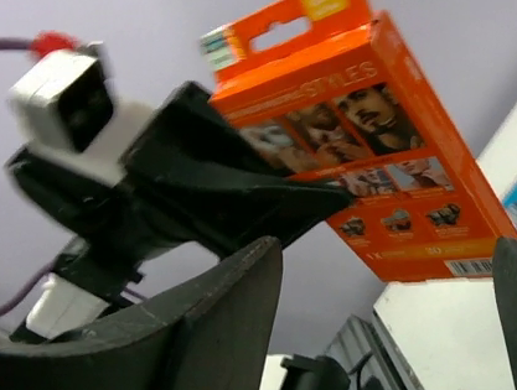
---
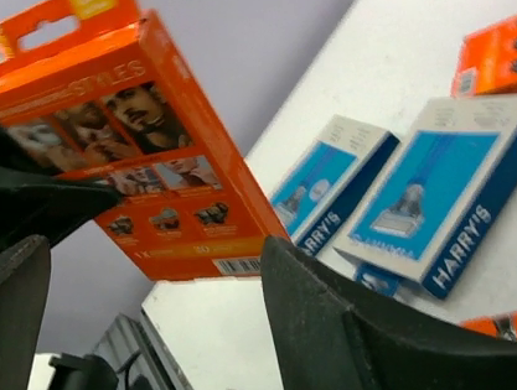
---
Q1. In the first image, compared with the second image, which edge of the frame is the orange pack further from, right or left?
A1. left

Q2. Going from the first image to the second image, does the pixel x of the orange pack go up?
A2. no

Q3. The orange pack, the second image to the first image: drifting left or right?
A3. right

